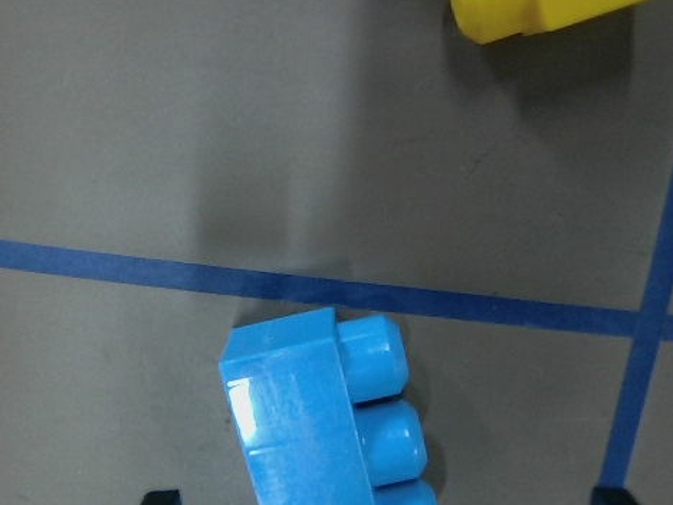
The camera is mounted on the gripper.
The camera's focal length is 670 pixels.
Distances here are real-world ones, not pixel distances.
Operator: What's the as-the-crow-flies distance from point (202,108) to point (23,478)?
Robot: Looks like 15.2 centimetres.
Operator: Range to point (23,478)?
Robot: It's 24.5 centimetres away.
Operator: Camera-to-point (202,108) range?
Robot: Roughly 21.2 centimetres from the viewpoint.
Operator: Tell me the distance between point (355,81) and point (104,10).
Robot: I'd say 8.0 centimetres.
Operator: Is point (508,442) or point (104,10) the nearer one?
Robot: Point (104,10), I think.
